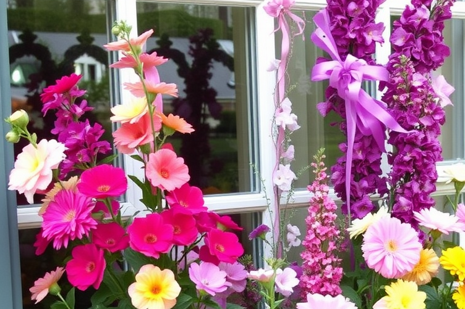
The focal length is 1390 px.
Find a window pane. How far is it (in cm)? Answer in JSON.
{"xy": [209, 88], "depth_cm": 229.2}
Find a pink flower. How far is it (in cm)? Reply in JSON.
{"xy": [391, 247], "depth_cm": 200.1}
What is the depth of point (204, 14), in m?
2.253
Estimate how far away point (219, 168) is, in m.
2.299
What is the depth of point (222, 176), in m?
2.298
